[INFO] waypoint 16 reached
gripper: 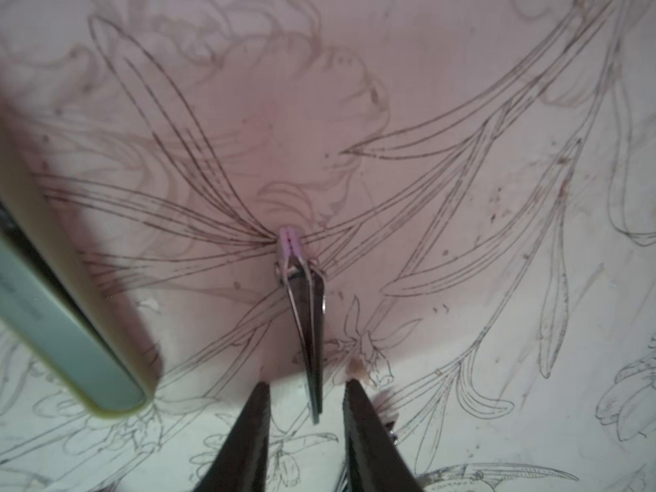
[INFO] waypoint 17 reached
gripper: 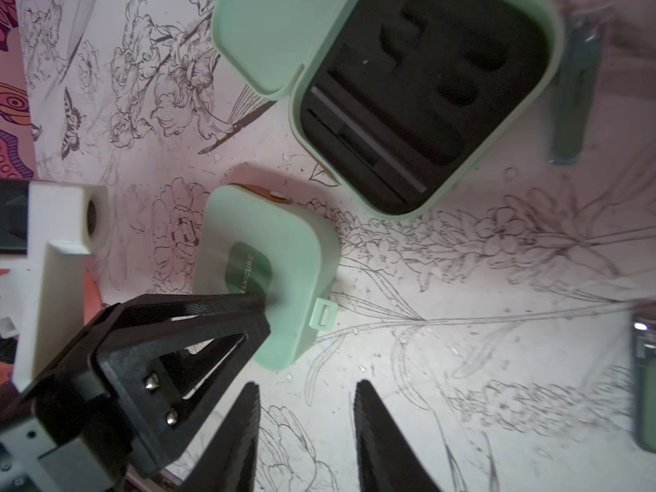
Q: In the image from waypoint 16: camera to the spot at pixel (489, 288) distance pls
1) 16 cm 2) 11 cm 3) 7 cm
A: 2) 11 cm
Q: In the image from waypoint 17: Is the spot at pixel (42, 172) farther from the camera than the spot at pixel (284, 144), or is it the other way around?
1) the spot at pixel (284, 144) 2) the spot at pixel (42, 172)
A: 2) the spot at pixel (42, 172)
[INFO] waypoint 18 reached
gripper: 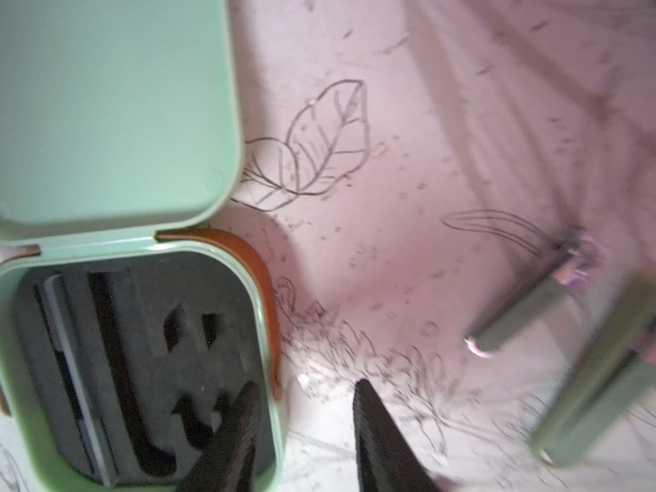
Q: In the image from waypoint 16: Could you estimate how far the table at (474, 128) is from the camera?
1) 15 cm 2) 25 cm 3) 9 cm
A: 3) 9 cm
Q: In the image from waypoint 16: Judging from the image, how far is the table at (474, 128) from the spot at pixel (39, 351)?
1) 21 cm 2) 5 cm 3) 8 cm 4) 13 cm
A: 4) 13 cm
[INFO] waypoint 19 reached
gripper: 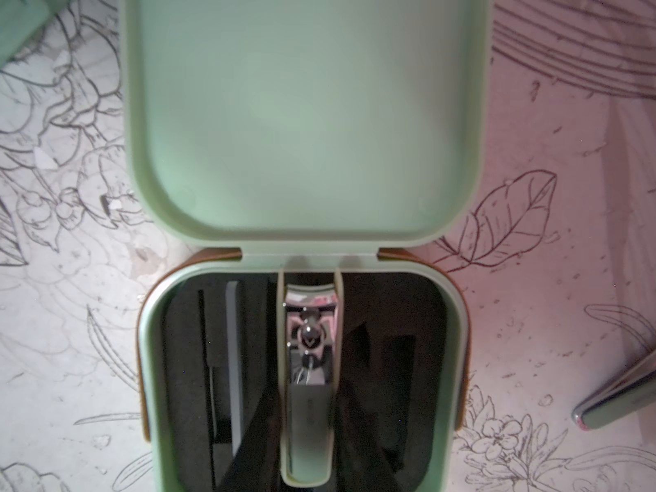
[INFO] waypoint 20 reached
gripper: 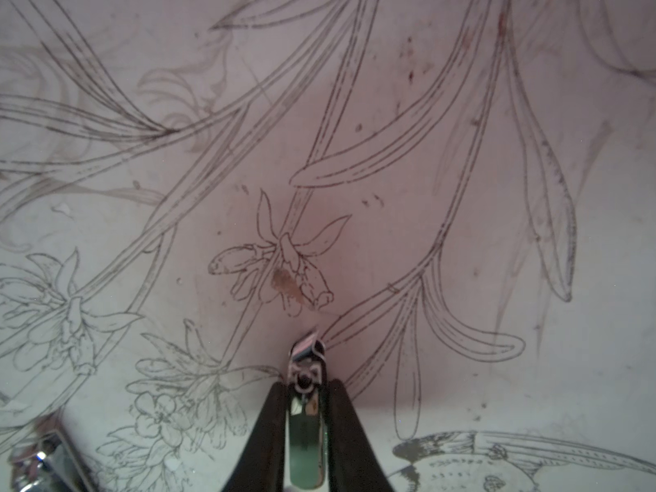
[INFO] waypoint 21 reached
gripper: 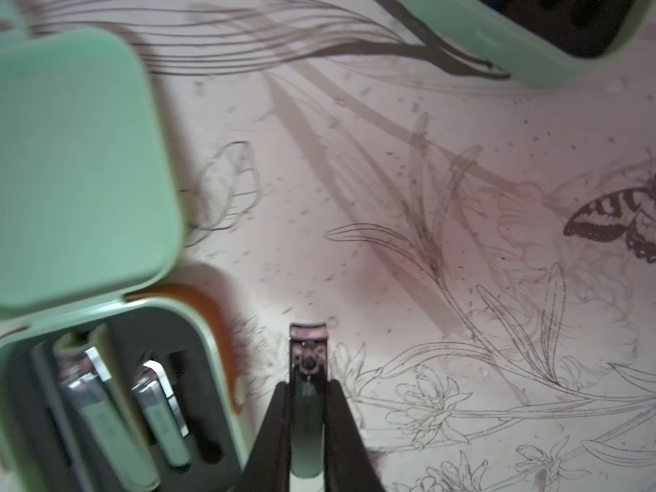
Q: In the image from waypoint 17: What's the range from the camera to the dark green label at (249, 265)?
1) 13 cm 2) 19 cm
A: 2) 19 cm
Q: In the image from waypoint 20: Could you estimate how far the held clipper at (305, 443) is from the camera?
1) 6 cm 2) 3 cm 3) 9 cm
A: 3) 9 cm
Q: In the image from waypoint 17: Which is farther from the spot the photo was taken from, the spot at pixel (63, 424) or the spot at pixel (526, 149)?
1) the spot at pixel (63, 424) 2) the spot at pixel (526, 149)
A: 2) the spot at pixel (526, 149)
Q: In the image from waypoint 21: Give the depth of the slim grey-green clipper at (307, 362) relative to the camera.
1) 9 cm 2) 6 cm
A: 1) 9 cm
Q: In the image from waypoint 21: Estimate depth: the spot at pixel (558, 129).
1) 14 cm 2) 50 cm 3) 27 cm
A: 1) 14 cm
